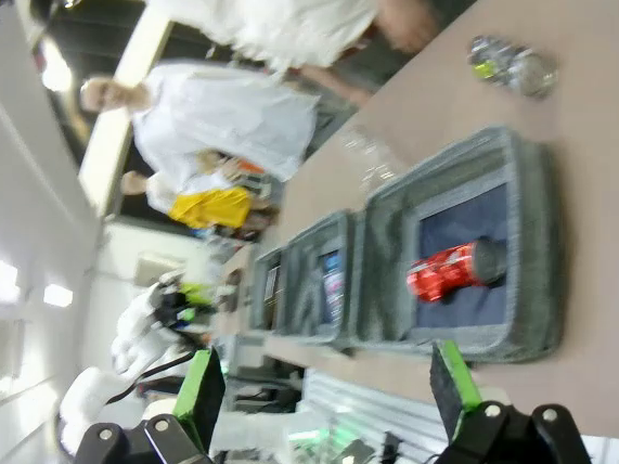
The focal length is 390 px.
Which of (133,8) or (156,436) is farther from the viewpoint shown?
(133,8)

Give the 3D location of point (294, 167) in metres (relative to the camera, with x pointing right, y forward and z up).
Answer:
(-0.063, 1.607, 0.266)

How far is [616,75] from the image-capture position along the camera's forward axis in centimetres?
28.4

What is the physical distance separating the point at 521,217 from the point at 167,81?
4.758ft

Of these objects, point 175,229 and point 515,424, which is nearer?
point 515,424

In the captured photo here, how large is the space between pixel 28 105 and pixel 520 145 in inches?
135.89

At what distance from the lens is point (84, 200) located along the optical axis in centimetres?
443.0

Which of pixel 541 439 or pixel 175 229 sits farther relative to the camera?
pixel 175 229

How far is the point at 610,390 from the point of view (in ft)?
0.80

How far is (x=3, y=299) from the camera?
243.1 cm

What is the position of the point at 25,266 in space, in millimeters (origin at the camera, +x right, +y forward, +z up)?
(-2535, 2856, -272)

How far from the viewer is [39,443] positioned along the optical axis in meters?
2.93

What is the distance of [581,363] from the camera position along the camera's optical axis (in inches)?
11.09

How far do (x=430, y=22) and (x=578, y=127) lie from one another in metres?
0.46

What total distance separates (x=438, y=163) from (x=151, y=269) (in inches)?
218.77

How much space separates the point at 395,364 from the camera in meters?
0.56

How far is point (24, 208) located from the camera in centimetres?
275.6

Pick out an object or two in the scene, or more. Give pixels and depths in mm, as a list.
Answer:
- blurred black can [513,66]: 369 mm
